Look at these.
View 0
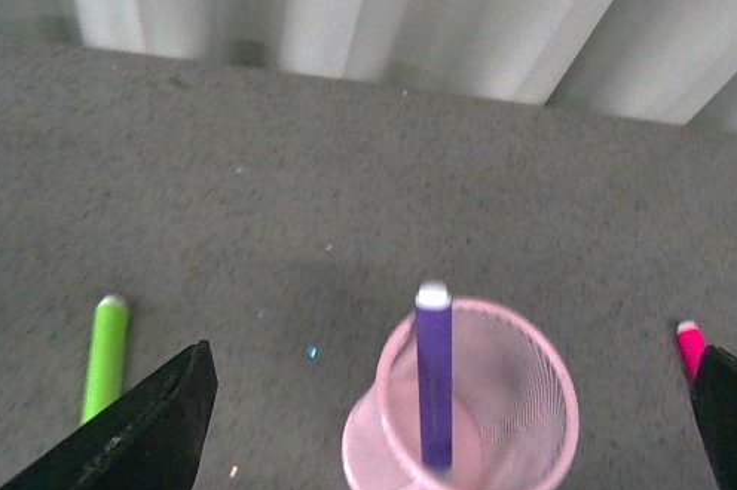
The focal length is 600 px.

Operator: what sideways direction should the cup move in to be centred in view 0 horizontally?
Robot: left
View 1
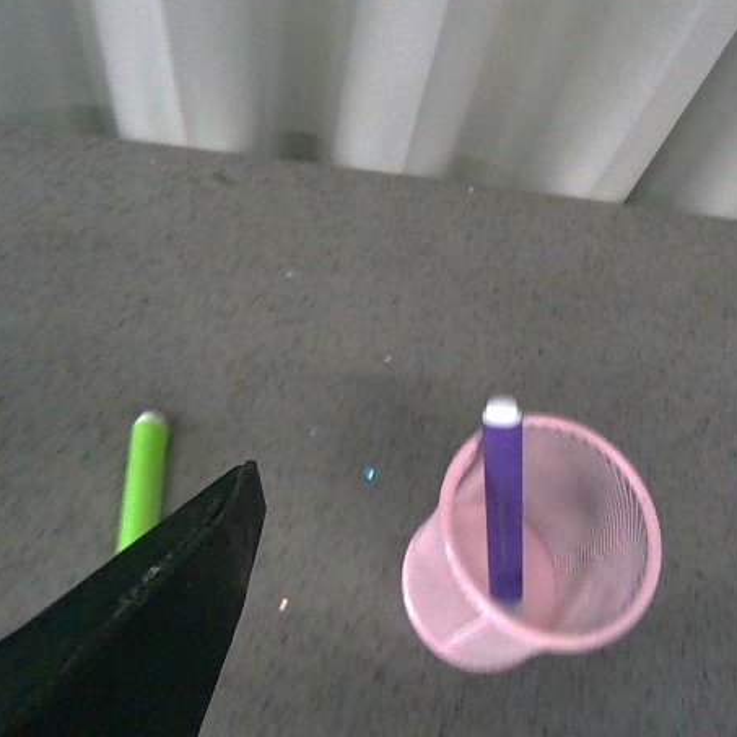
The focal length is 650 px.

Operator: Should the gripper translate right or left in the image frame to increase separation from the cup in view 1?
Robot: left
